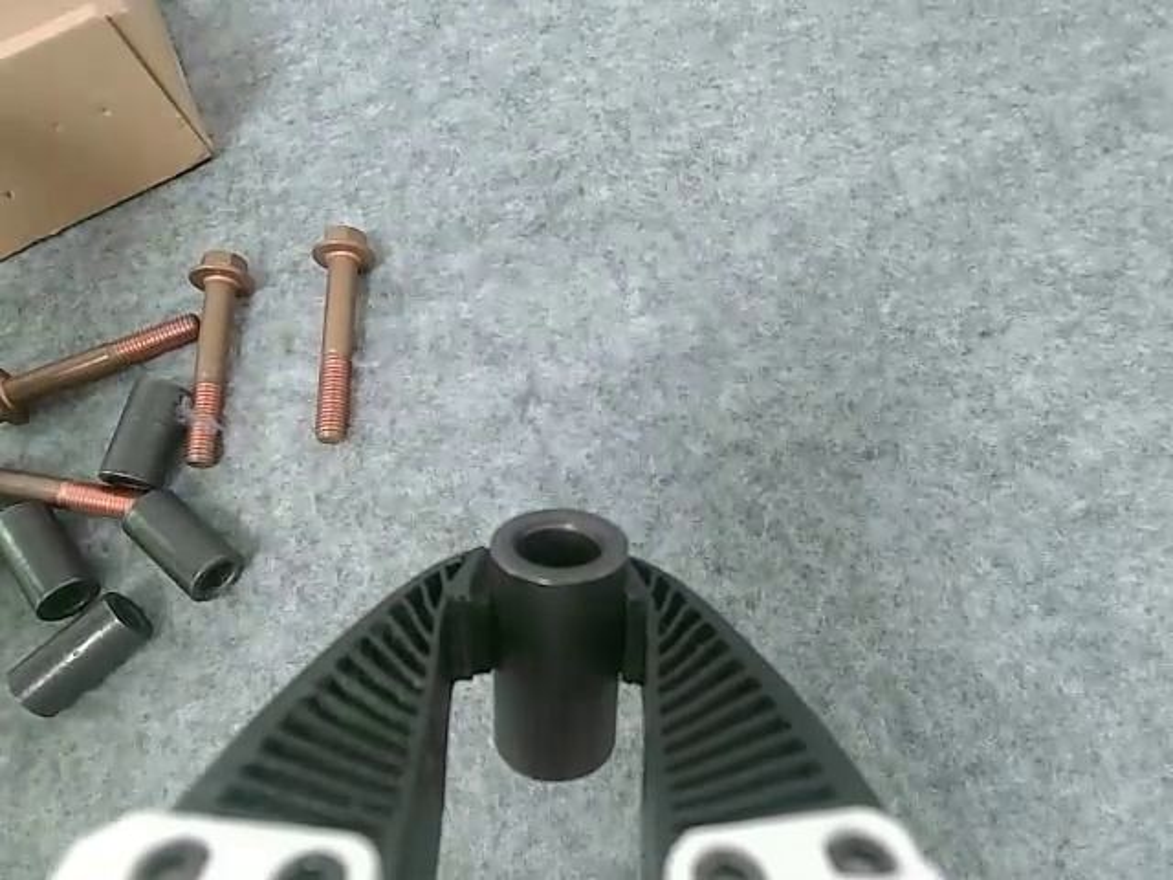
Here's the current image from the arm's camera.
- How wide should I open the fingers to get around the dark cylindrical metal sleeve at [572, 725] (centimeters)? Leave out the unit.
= 1.9
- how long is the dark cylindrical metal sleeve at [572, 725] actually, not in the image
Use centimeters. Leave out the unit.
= 4.3
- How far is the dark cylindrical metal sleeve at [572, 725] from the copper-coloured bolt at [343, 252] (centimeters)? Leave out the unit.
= 20.6
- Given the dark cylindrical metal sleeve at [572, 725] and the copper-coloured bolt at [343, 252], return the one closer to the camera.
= dark cylindrical metal sleeve
